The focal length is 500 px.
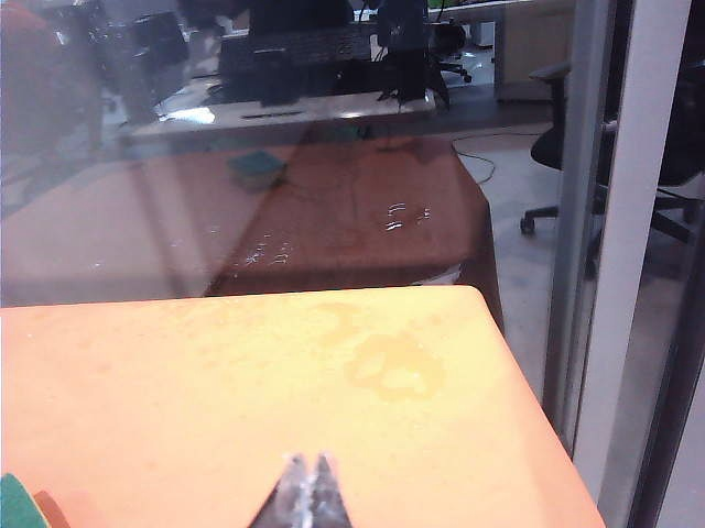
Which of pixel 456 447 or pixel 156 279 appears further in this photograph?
pixel 156 279

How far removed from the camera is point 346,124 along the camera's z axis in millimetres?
1025

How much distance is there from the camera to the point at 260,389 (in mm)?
400

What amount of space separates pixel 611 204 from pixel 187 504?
1.247 feet

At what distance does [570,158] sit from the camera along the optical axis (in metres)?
0.515

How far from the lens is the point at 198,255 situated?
0.626m

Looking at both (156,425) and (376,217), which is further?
(376,217)

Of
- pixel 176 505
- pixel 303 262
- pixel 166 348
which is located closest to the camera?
pixel 176 505

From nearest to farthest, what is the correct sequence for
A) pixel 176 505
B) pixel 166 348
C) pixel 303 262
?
pixel 176 505, pixel 166 348, pixel 303 262

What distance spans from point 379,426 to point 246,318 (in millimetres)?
195

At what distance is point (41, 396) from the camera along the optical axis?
1.378 ft

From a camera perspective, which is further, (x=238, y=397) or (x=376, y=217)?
(x=376, y=217)

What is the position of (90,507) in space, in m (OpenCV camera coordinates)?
(-0.171, 0.156, 0.320)

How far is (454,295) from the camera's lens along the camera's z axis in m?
0.489

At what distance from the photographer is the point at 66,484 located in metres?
0.338

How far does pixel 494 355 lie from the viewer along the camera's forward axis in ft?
1.341

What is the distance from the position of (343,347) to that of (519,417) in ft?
0.507

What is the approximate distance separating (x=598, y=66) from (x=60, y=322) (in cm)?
58.0

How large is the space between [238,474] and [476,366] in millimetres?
194

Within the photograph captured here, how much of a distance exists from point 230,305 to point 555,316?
1.251 feet

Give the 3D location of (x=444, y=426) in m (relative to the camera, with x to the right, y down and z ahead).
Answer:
(0.059, 0.114, 0.348)

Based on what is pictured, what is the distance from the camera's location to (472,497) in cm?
30.0

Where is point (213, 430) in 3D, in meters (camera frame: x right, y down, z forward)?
(-0.106, 0.123, 0.367)
